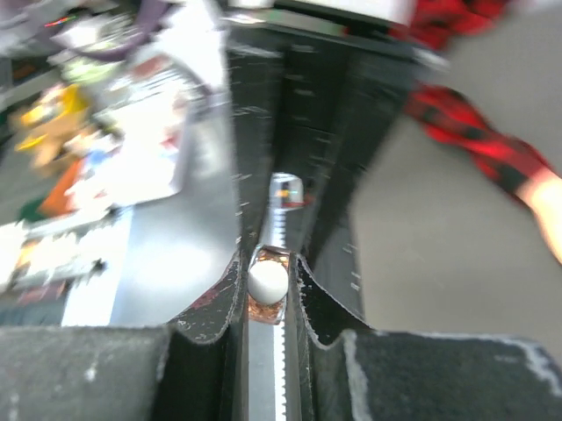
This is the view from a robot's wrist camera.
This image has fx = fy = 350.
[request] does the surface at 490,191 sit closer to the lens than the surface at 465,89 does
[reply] Yes
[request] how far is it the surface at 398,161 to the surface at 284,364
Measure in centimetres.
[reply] Approximately 34.8 centimeters
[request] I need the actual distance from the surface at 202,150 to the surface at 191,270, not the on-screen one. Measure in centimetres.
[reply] Approximately 26.9 centimeters
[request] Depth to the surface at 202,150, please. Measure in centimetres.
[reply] Approximately 73.7 centimeters
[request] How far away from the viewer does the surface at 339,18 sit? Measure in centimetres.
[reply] Approximately 11.9 centimeters
